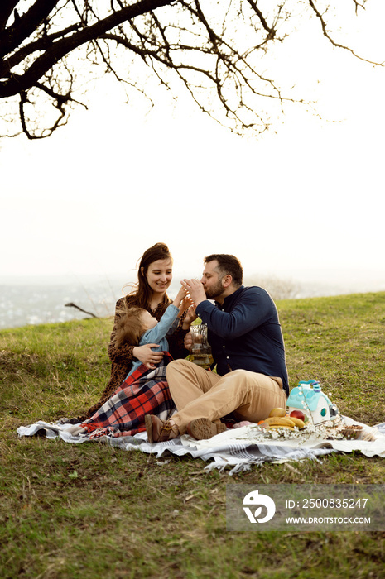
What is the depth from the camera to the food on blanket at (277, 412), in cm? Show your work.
Edges: (269, 413), (286, 413)
Actual span across the view: about 12.9 cm
Span in pixels = 286 - 269 = 17 px
Focal length: about 540 px
Depth = focal length * actual span / span in pixels = 540 * 12.9 / 17 = 409.8 cm
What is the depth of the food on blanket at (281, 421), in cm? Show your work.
Edges: (264, 421), (294, 423)
Actual span across the view: about 21.4 cm
Span in pixels = sqrt((294 - 264)^2 + (423 - 421)^2) = 30 px
Depth = focal length * actual span / span in pixels = 540 * 21.4 / 30 = 385.2 cm
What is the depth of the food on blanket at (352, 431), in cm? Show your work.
Edges: (341, 432), (361, 432)
Actual span across the view: about 14.8 cm
Span in pixels = 361 - 341 = 20 px
Depth = focal length * actual span / span in pixels = 540 * 14.8 / 20 = 399.6 cm
